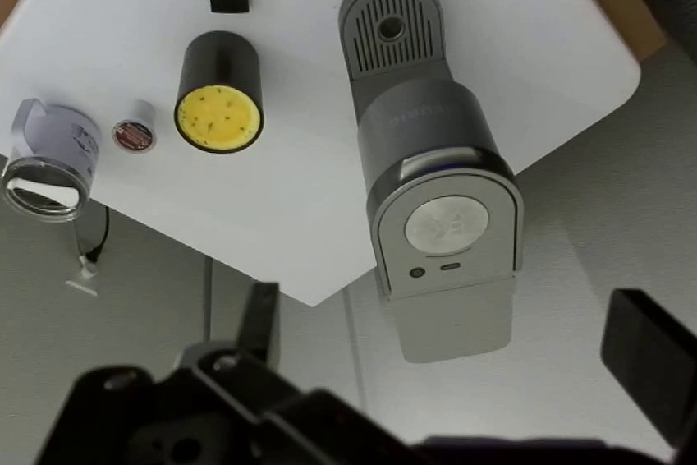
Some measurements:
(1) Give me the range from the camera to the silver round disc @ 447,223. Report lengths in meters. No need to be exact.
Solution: about 0.44m
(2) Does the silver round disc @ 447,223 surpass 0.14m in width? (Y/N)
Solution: N
